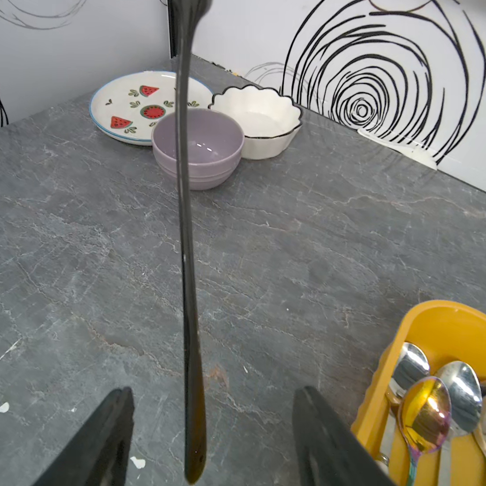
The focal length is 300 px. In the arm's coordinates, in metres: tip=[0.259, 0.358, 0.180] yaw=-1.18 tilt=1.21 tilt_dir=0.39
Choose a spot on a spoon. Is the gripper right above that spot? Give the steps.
Spoon: at (426, 405)
Where the gripper would land: (211, 470)
Gap right in the image ≈ 0.166 m
Gap up in the image ≈ 0.038 m
Image right, in the arm's axes = (cos(yaw), sin(yaw)) = (cos(-1.18), sin(-1.18)) = (0.381, -0.925)
Image up, in the arm's axes = (-sin(yaw), cos(yaw)) = (0.925, 0.381)
Move = gap right * image right + gap up * image up = 0.166 * (0.381, -0.925) + 0.038 * (0.925, 0.381) = (0.098, -0.139) m
New position = tip + move = (0.259, 0.358) + (0.098, -0.139) = (0.357, 0.219) m
Distance to move = sqrt(0.098^2 + (-0.139)^2) = 0.170 m
Lined up (within 0.02 m)? 0.170 >= 0.02, so no
